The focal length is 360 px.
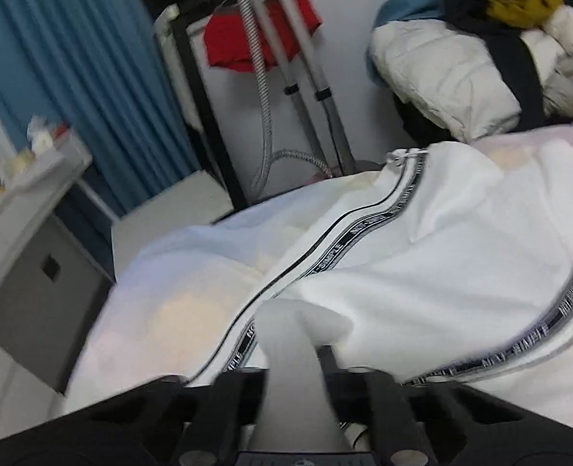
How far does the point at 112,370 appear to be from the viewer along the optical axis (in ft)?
1.007

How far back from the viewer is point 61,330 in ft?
4.666

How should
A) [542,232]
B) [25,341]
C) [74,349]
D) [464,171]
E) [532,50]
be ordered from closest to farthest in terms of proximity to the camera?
[542,232], [464,171], [532,50], [25,341], [74,349]

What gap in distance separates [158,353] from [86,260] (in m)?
1.725

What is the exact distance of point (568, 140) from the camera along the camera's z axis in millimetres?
300

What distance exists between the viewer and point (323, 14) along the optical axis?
116.8 cm

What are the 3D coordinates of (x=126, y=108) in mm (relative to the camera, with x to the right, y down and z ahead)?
(-669, -528, 1352)

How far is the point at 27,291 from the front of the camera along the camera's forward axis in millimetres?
1304

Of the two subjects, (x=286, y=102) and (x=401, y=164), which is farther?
(x=286, y=102)

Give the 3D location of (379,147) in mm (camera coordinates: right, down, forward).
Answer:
(393, -371, 1492)

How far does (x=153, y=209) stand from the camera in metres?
1.189

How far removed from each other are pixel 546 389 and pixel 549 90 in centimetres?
78.7

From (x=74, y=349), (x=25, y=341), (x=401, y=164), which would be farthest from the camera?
(x=74, y=349)

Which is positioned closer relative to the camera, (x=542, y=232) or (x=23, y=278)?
(x=542, y=232)

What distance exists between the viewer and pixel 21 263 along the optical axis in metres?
1.317

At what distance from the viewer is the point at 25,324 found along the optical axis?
1.231 meters

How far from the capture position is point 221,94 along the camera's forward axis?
134.2 centimetres

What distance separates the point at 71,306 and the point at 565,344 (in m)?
1.863

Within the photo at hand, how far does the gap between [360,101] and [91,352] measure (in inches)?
51.78

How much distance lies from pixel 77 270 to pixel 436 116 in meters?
1.730

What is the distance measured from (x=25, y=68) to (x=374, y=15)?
1.501 m

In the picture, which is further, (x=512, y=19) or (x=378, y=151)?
(x=378, y=151)

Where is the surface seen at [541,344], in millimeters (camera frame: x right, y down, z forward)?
(148, 62, 166)
